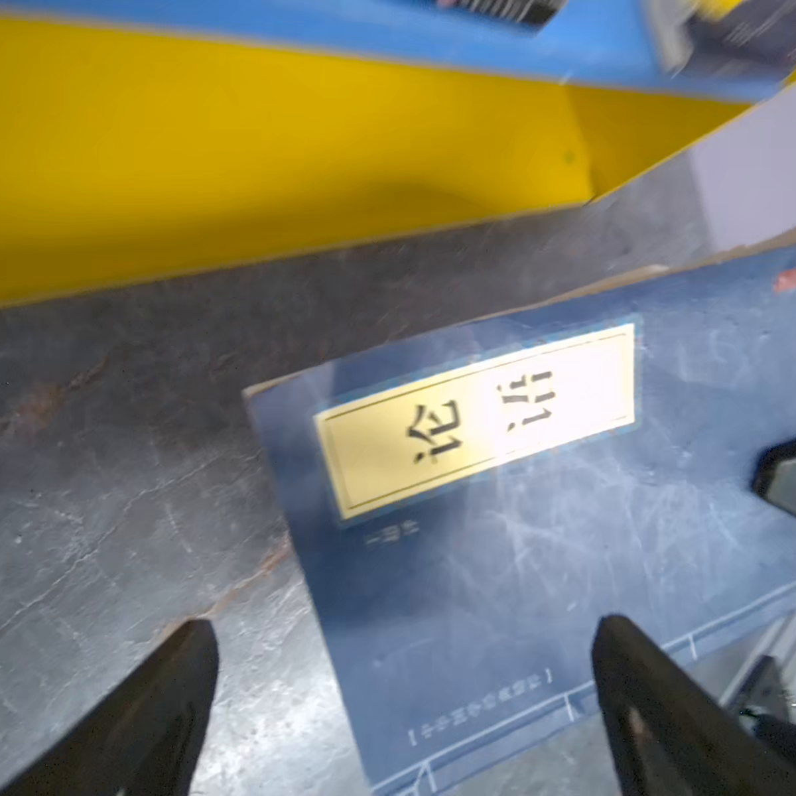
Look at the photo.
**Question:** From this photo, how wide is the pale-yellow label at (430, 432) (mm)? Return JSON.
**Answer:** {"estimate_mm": 27}

